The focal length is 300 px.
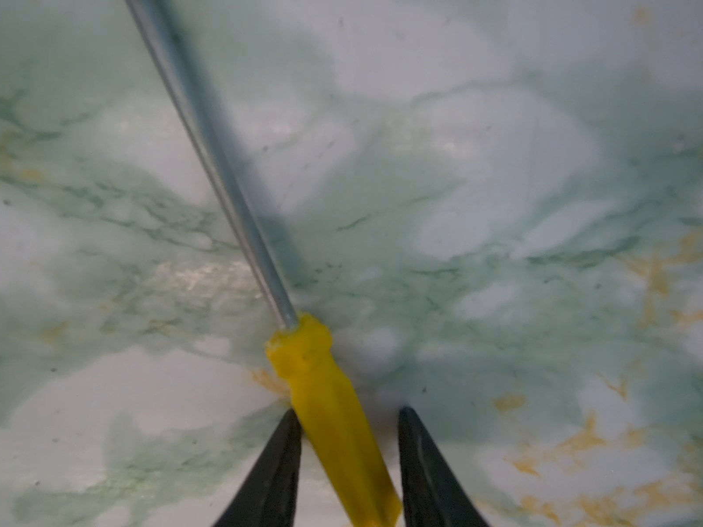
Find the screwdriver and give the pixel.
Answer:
(323, 388)

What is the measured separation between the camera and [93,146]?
6.4 centimetres

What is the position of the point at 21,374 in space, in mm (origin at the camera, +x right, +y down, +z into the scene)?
(-98, 31, 80)

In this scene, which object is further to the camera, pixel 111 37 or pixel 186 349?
pixel 186 349

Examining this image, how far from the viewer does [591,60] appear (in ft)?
0.223

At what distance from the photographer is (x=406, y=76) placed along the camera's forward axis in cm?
6.5

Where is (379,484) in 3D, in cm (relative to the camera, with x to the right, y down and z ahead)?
(0.8, 5.7, 8.4)

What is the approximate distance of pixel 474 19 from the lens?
0.063m

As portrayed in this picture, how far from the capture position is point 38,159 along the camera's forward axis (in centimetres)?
6.3

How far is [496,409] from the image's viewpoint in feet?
0.319

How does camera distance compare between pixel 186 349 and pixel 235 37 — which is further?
pixel 186 349

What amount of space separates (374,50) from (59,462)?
0.488 ft

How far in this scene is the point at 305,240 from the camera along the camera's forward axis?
0.246 feet

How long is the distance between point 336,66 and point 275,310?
54 millimetres

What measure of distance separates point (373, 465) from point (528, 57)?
100 mm

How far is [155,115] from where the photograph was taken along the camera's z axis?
0.063 metres

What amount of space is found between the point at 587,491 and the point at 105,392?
0.166 metres
